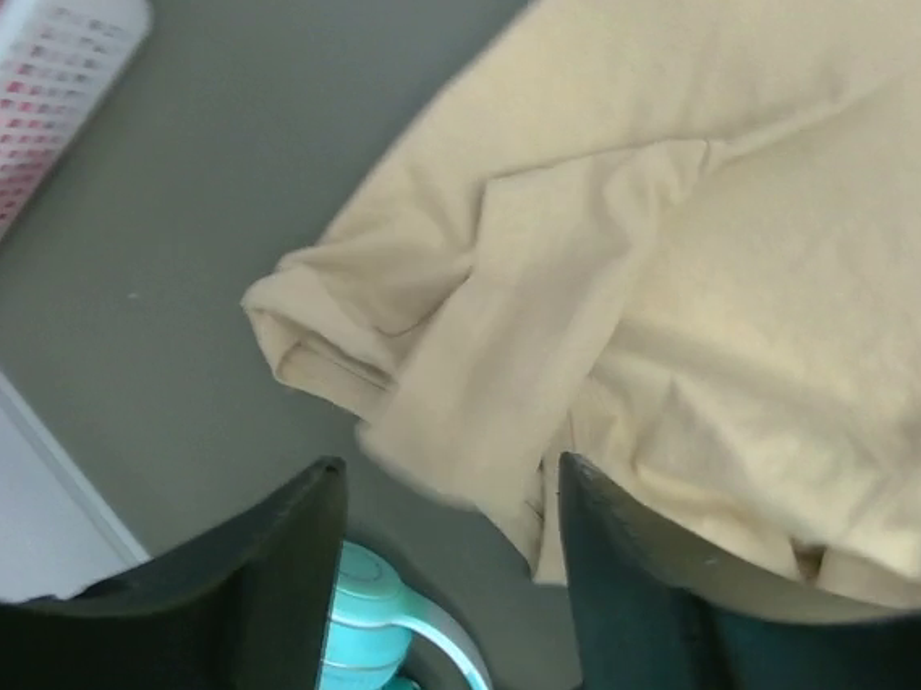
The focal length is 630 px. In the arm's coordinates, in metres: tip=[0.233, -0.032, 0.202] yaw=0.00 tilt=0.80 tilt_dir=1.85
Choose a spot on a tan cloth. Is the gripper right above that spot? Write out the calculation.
Tan cloth: pixel (654, 250)
Where the gripper would land: (553, 390)
Gap right in the picture ≈ 0.047 m
Gap up in the picture ≈ 0.069 m
Picture right, in the arm's axes = (cos(yaw), sin(yaw)) = (cos(0.00), sin(0.00)) = (1.000, 0.000)
Picture up, in the arm's axes = (-sin(yaw), cos(yaw)) = (0.000, 1.000)
Move = gap right * picture right + gap up * picture up = 0.047 * (1.000, 0.000) + 0.069 * (0.000, 1.000) = (0.047, 0.069) m
Target = tip + move = (0.233, -0.032) + (0.047, 0.069) = (0.280, 0.037) m
Length of the move = sqrt(0.047^2 + 0.069^2) = 0.083 m
Lined up (within 0.02 m)? 0.083 >= 0.02, so no
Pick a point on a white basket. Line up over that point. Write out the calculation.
White basket: pixel (50, 57)
Where the gripper would land: (553, 390)
Gap right in the picture ≈ -0.230 m
Gap up in the picture ≈ 0.162 m
Picture right, in the arm's axes = (cos(yaw), sin(yaw)) = (cos(0.00), sin(0.00)) = (1.000, 0.000)
Picture up, in the arm's axes = (-sin(yaw), cos(yaw)) = (0.000, 1.000)
Move = gap right * picture right + gap up * picture up = -0.230 * (1.000, 0.000) + 0.162 * (0.000, 1.000) = (-0.230, 0.162) m
Target = tip + move = (0.233, -0.032) + (-0.230, 0.162) = (0.003, 0.130) m
Length of the move = sqrt((-0.230)^2 + 0.162^2) = 0.281 m
Lined up already (within 0.02 m)? 0.281 >= 0.02, so no
